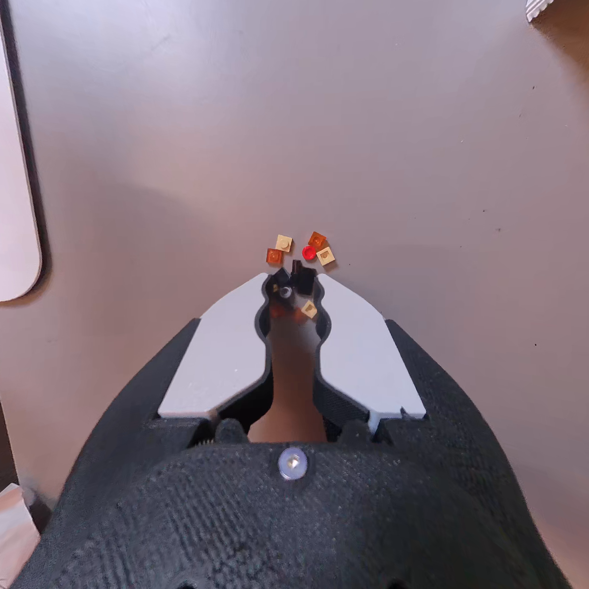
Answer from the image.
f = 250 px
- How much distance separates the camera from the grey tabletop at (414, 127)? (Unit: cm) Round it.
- 13 centimeters
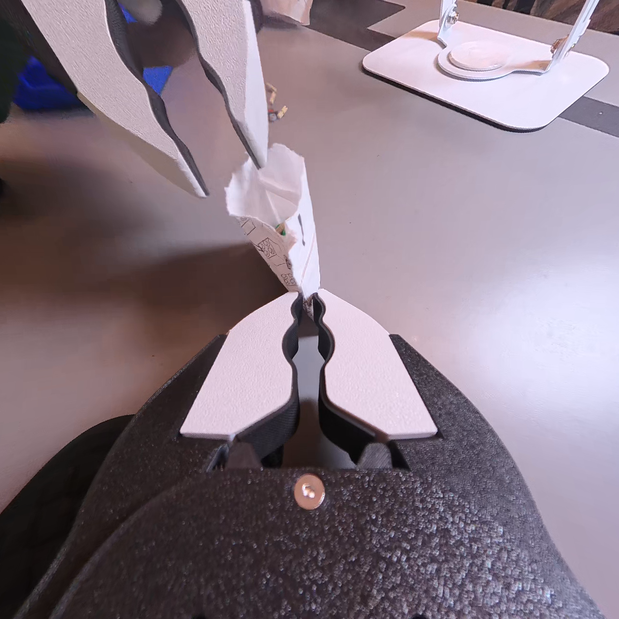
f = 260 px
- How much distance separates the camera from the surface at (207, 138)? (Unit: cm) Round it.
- 28 centimeters
